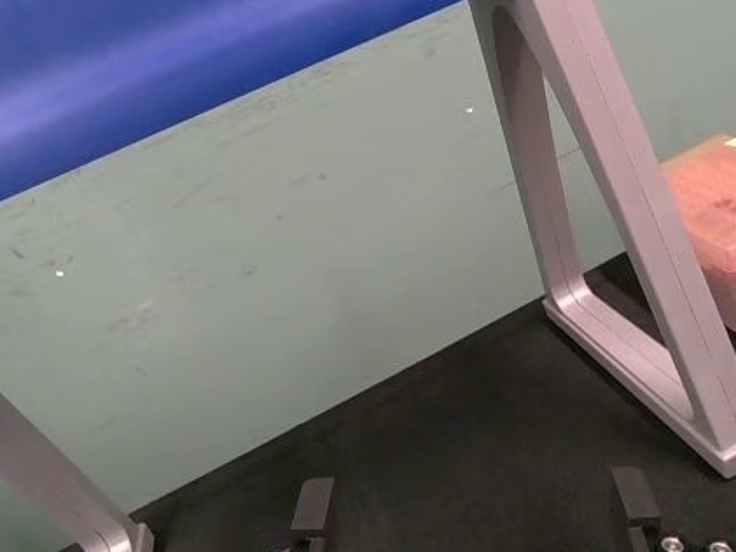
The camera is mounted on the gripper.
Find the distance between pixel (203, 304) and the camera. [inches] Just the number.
27
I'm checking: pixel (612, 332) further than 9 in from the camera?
Yes
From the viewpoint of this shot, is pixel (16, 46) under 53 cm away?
Yes
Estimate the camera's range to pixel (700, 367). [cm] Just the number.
24
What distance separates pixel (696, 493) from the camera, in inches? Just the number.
10
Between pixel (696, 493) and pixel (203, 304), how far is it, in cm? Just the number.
51
